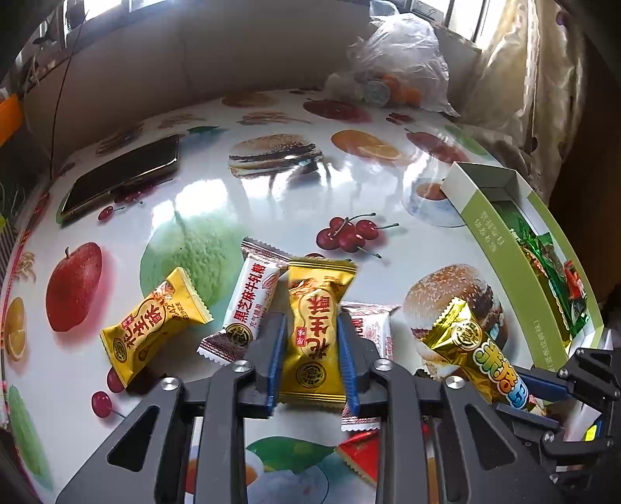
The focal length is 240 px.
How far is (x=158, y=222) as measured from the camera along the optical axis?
163mm

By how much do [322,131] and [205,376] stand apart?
0.885ft

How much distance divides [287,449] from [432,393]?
3.10 inches

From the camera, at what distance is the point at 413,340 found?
0.130 metres

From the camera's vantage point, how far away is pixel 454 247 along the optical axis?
173 mm

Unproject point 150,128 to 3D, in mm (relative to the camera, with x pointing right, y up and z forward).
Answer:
(-234, 195, 256)

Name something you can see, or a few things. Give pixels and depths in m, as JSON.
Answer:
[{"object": "gold peanut candy", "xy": [315, 330], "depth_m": 0.109}]

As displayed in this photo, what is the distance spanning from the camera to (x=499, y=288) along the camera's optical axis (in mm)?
154

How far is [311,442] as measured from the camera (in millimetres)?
96

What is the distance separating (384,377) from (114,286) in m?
0.177

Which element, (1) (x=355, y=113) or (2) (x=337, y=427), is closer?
(2) (x=337, y=427)

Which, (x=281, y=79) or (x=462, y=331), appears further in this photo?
(x=281, y=79)

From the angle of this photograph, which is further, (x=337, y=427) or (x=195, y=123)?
(x=195, y=123)

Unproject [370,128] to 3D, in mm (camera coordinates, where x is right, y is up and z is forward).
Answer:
(82, 175, 275)

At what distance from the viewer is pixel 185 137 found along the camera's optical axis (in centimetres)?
23.6

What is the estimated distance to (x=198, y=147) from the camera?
0.734 feet

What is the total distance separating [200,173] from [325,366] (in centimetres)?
19.4

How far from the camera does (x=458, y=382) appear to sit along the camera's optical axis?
6.2 cm
